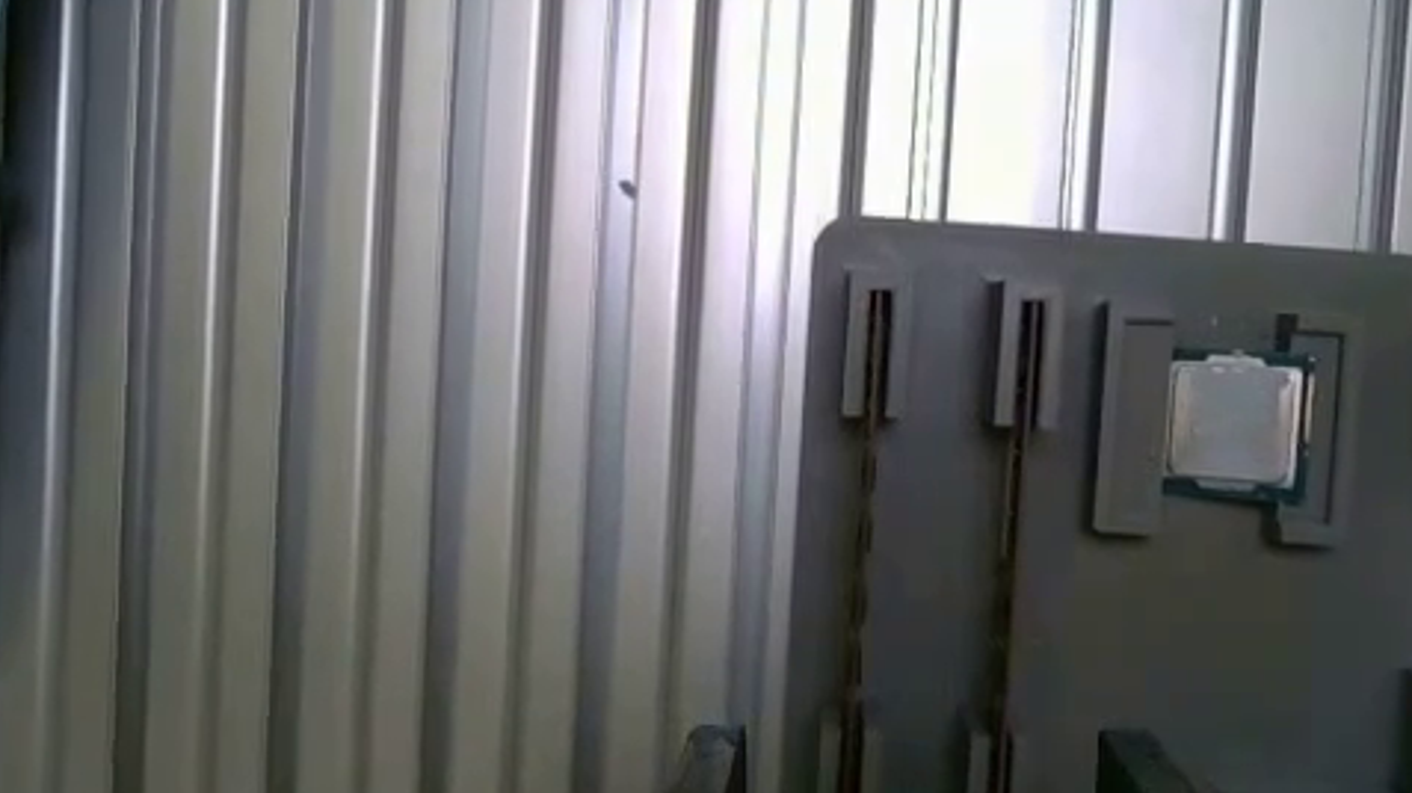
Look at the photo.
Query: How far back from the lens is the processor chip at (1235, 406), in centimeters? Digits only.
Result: 28.9
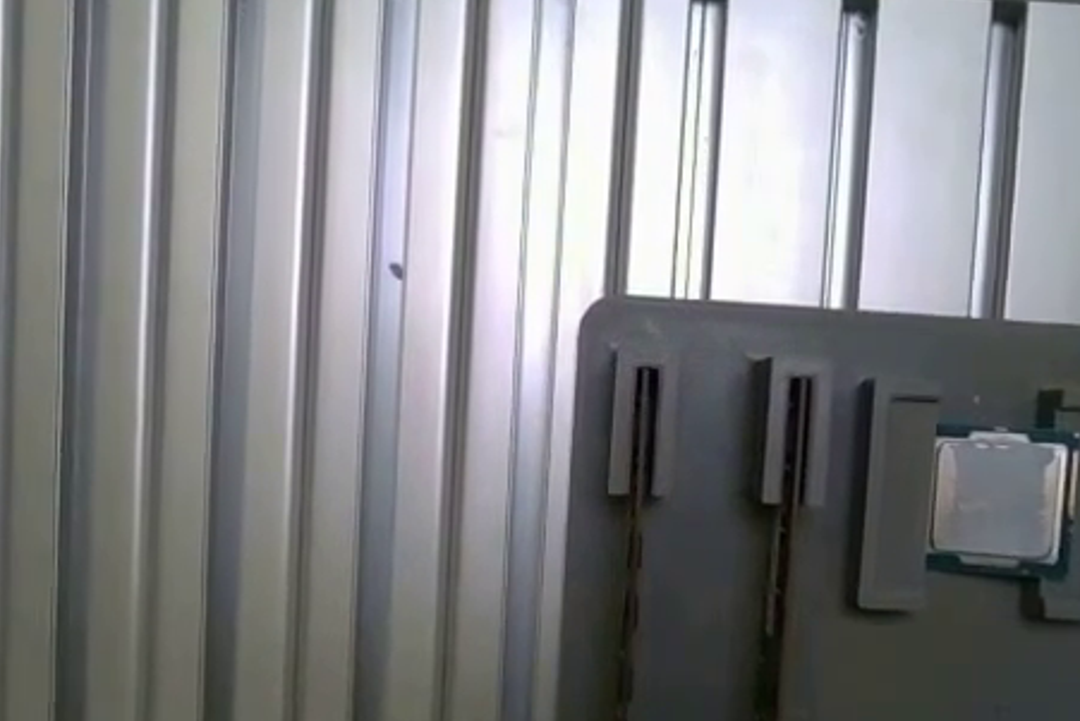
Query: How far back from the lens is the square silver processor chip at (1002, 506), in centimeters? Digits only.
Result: 23.5
